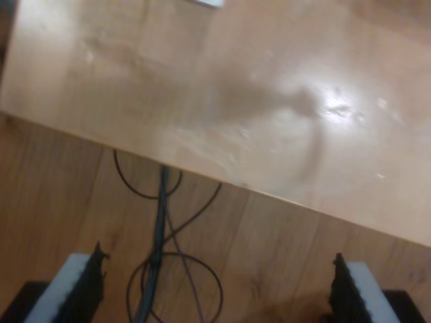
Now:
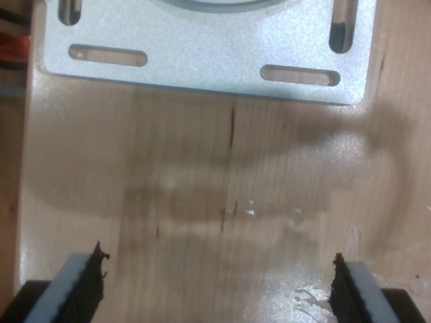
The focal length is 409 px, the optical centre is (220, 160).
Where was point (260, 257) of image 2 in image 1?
[158, 103]
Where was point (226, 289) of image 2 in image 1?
[134, 120]
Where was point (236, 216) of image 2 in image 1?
[147, 75]
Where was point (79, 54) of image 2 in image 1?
out of view
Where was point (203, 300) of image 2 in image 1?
[119, 125]
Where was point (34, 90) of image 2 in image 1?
out of view
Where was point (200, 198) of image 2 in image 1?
[127, 59]
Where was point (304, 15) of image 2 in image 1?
out of view
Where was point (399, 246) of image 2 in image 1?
[242, 111]
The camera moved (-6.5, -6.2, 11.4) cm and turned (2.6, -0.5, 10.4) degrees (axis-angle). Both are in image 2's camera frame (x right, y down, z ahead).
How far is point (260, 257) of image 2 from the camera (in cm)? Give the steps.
Match in image 1: (158, 103)
Lens distortion: small
Without the rotation = (158, 103) rotated by (-2.6, 0.5, -10.4) degrees = (154, 133)
Parallax in y = 133 - 257 = -124 px
Pixels from centre = 133 - 160 = -27 px
Depth = (focal length × move down - pixels from centre × move ahead) / parallax = (409 × (-6.2) - (-27) × 11.4) / (-124) = (-2535.8 - (-307.8)) / (-124) = -2228 / (-124) = 18.0 cm
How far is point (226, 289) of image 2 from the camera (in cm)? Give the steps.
Match in image 1: (134, 120)
Lens distortion: small
Without the rotation = (134, 120) rotated by (-2.6, 0.5, -10.4) degrees = (134, 154)
Parallax in y = 154 - 289 = -135 px
Pixels from centre = 154 - 160 = -6 px
Depth = (focal length × move down - pixels from centre × move ahead) / parallax = (409 × (-6.2) - (-6) × 11.4) / (-135) = (-2535.8 - (-68.4)) / (-135) = -2467.4 / (-135) = 18.3 cm
